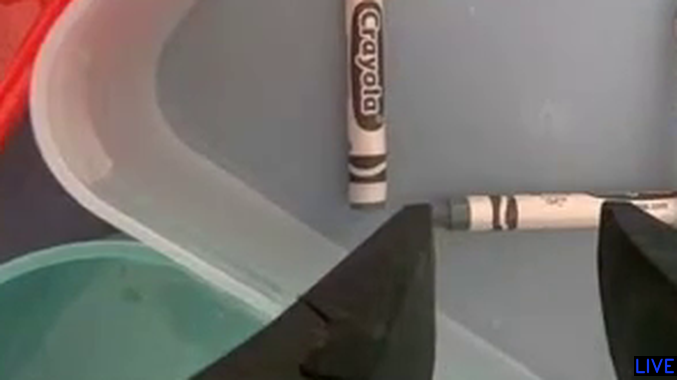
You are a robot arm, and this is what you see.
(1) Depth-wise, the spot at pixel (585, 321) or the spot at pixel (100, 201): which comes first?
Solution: the spot at pixel (100, 201)
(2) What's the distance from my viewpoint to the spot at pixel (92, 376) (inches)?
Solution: around 6.9 inches
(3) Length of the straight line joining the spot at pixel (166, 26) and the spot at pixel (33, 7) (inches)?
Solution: around 1.0 inches
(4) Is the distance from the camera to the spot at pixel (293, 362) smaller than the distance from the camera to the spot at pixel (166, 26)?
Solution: yes
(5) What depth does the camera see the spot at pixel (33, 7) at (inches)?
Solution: around 6.3 inches
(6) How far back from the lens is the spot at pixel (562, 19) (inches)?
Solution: around 7.0 inches
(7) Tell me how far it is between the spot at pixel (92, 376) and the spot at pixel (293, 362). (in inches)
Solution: around 4.8 inches
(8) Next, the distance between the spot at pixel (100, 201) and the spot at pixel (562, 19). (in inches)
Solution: around 4.7 inches
